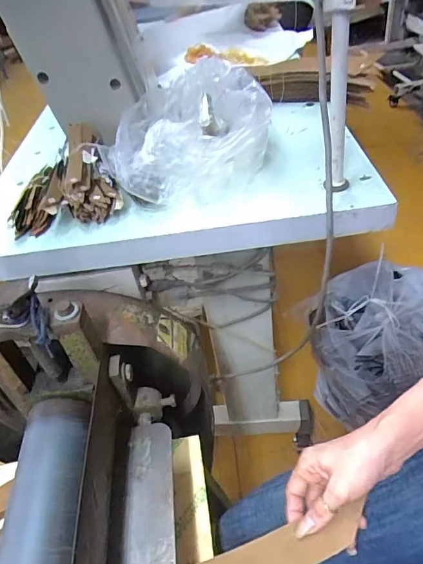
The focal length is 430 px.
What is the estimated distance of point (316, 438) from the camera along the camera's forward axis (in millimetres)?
1044

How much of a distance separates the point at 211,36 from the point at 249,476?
1118 millimetres

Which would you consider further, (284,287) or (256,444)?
(284,287)

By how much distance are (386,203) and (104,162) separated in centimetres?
34.4

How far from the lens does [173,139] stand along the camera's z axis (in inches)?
17.77

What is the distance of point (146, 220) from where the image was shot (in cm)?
52.9

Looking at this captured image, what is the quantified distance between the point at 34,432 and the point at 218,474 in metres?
0.726

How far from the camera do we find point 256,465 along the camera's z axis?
40.82 inches

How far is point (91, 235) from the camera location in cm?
52.6

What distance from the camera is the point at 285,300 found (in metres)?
1.576

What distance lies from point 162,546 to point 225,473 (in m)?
0.667

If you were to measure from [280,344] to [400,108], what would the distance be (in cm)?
191.2

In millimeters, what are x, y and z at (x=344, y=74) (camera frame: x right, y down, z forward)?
(137, -214, 441)

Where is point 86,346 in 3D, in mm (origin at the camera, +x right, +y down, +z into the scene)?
(-125, 64, 428)

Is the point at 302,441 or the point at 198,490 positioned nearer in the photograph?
the point at 198,490

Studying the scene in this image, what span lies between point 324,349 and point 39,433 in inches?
27.82

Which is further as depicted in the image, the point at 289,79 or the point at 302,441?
the point at 302,441

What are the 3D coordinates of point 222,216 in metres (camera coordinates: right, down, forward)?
(0.014, -0.086, 0.558)

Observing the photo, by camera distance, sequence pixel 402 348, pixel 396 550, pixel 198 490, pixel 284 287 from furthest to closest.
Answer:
pixel 284 287 > pixel 402 348 > pixel 198 490 > pixel 396 550

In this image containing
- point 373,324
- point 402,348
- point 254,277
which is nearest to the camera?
point 254,277

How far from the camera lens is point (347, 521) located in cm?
40.1

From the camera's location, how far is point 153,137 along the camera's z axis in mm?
449

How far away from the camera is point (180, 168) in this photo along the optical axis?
46.9 cm
